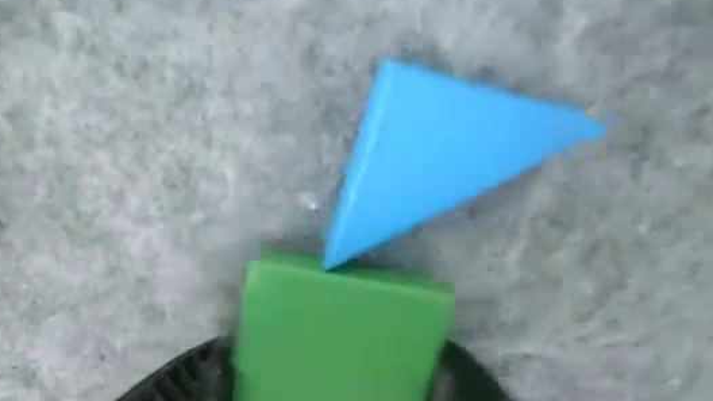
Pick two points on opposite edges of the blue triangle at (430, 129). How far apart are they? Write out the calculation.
Physical size ≈ 2.4 cm
Opposite edges: (397, 61), (466, 200)
Apparent size = √((466 - 397)² + (200 - 61)²) = 155 px
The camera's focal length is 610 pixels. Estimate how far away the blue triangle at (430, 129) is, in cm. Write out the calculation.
Distance = focal length · physical size / apparent size = 610 · 2.4 / 155 = 9.4 cm
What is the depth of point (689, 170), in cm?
10.2
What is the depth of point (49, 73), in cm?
9.6
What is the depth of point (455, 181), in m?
0.096
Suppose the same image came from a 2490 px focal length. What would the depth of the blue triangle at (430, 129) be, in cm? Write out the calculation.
Distance = focal length · physical size / apparent size = 2490 · 2.4 / 155 = 38.6 cm
